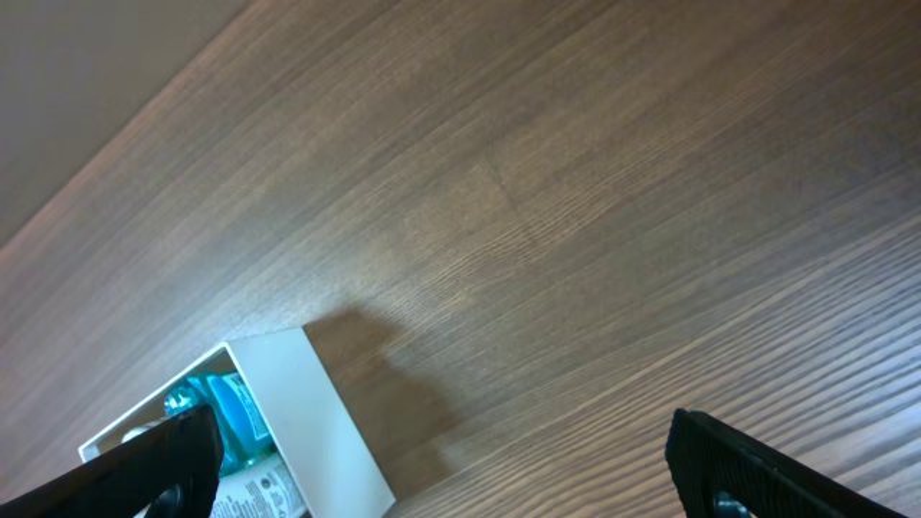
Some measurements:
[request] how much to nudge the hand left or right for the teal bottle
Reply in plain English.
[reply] With respect to the gripper tips, the lateral displacement of the teal bottle is 18.1 cm left.
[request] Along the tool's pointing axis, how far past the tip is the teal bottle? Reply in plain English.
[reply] Along the gripper's pointing direction, the teal bottle lies ahead of the fingertips by 20.2 cm.
